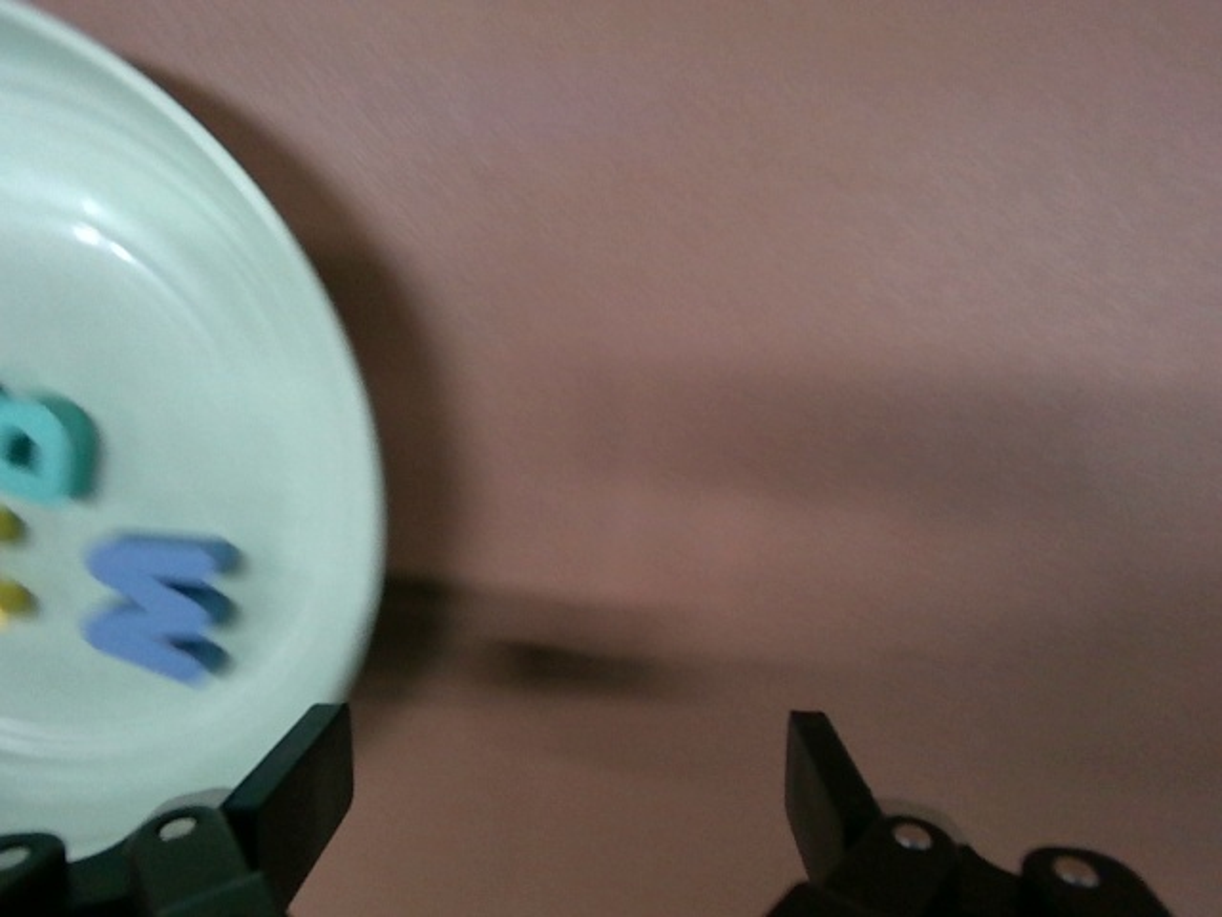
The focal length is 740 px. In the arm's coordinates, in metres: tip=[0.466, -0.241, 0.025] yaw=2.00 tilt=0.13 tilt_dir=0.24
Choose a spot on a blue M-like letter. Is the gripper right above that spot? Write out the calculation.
Blue M-like letter: pixel (161, 606)
Spot straight below the gripper: (580, 676)
Error right in the picture ~ -0.102 m
Error up in the picture ~ 0.026 m
Picture right, in the arm's axes = (cos(yaw), sin(yaw)) = (cos(2.00), sin(2.00)) = (-0.416, 0.909)
Picture up, in the arm's axes = (-sin(yaw), cos(yaw)) = (-0.909, -0.416)
Move = error right * picture right + error up * picture up = -0.102 * (-0.416, 0.909) + 0.026 * (-0.909, -0.416) = (0.019, -0.104) m
New position = tip + move = (0.466, -0.241) + (0.019, -0.104) = (0.485, -0.345) m
Distance to move = sqrt(0.019**2 + (-0.104)**2) = 0.106 m
Lined up (within 0.02 m)? 0.106 >= 0.02, so no
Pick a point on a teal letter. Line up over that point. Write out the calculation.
Teal letter: pixel (44, 446)
Spot straight below the gripper: (580, 676)
Error right in the picture ~ -0.123 m
Error up in the picture ~ 0.066 m
Picture right, in the arm's axes = (cos(yaw), sin(yaw)) = (cos(2.00), sin(2.00)) = (-0.416, 0.909)
Picture up, in the arm's axes = (-sin(yaw), cos(yaw)) = (-0.909, -0.416)
Move = error right * picture right + error up * picture up = -0.123 * (-0.416, 0.909) + 0.066 * (-0.909, -0.416) = (-0.009, -0.139) m
New position = tip + move = (0.466, -0.241) + (-0.009, -0.139) = (0.457, -0.380) m
Distance to move = sqrt((-0.009)**2 + (-0.139)**2) = 0.139 m
Lined up before the move (within 0.02 m)? 0.139 >= 0.02, so no
